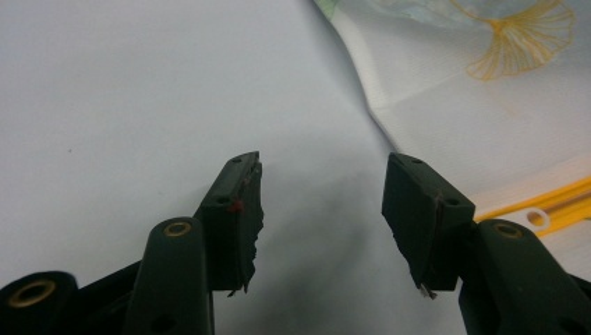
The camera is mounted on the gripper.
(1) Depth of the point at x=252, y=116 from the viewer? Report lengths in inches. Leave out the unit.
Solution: 5.5
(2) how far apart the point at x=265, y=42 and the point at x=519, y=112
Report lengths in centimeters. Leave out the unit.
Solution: 12.8
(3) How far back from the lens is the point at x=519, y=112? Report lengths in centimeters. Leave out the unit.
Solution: 13.7
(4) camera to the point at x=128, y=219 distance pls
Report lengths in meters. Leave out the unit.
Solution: 0.117
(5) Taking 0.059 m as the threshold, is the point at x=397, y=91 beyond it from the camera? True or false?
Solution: True
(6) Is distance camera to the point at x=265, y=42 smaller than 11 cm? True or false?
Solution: False
